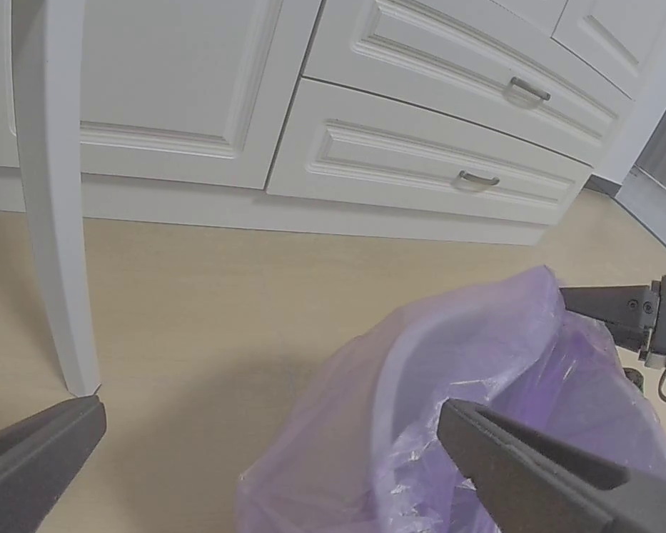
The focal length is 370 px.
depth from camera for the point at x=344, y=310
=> roughly 54.4 cm
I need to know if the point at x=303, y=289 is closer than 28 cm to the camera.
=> no
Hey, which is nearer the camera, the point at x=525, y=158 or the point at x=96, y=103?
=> the point at x=96, y=103
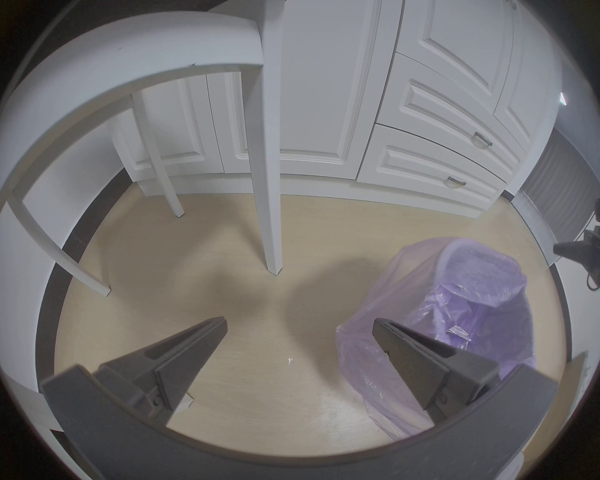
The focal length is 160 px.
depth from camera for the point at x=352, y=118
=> roughly 32.4 cm
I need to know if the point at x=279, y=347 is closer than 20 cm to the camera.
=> no
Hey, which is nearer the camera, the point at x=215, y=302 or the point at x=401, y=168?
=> the point at x=215, y=302
